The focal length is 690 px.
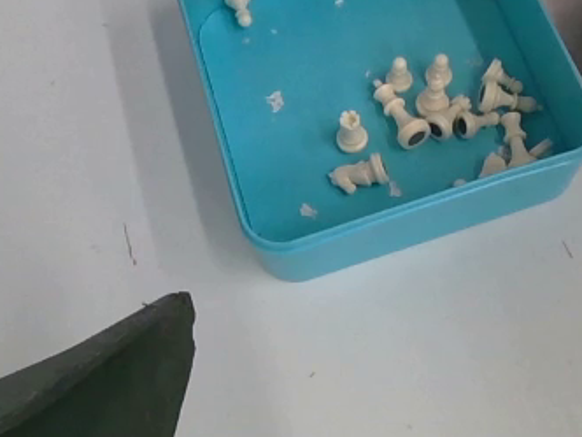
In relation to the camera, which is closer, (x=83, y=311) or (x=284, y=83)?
(x=83, y=311)

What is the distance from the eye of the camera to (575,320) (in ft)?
1.12

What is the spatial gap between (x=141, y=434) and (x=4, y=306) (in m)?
0.29

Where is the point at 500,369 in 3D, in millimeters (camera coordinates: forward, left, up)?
(340, -107, -78)

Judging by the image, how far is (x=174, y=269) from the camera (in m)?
0.38

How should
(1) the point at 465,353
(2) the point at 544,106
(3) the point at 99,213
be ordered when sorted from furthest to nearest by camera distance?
(3) the point at 99,213, (2) the point at 544,106, (1) the point at 465,353

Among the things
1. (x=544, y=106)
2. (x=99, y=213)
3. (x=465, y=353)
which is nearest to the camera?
(x=465, y=353)

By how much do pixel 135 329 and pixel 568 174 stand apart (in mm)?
273

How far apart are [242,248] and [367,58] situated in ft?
0.44

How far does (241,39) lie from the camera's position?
425 mm

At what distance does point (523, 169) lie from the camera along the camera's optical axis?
12.43 inches

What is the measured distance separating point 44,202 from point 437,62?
0.23 m

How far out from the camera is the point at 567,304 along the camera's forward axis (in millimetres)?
346

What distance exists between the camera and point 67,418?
0.322 ft

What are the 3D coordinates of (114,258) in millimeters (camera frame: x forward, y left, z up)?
(391, 94, -22)

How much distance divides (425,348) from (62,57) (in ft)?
0.92

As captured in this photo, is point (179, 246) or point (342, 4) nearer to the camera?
point (179, 246)

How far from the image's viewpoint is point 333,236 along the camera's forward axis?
0.32 m

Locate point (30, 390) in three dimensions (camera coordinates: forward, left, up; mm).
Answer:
(97, 34, -23)

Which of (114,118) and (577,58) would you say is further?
(114,118)

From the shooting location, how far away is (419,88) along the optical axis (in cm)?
39.7

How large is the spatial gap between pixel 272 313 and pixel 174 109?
0.452ft

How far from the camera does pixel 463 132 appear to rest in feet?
1.25
